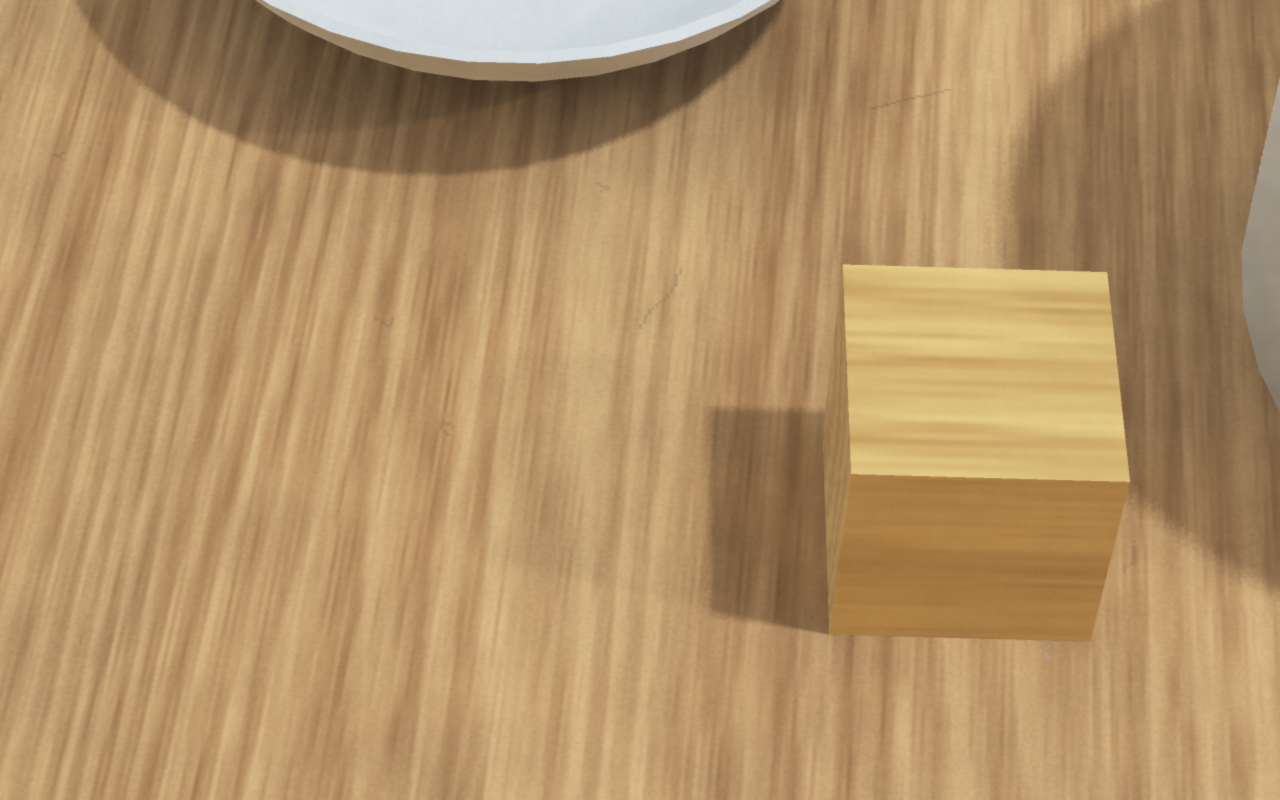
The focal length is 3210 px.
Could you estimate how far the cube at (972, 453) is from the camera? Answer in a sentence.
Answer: The distance between the lens and the cube at (972, 453) is 51cm.
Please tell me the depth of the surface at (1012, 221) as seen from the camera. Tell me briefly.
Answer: The depth of the surface at (1012, 221) is 60cm.
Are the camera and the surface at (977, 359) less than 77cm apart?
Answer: yes
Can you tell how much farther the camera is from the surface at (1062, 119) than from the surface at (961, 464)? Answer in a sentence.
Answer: The surface at (1062, 119) sits deeper in the scene than the surface at (961, 464), by 11cm.
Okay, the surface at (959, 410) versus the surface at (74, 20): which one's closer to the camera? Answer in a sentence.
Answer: The surface at (959, 410) and the surface at (74, 20) differ in depth, and the closer of them is the surface at (959, 410).
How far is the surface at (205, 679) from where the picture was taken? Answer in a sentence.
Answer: From the viewpoint of this photo, the surface at (205, 679) is 53cm away.
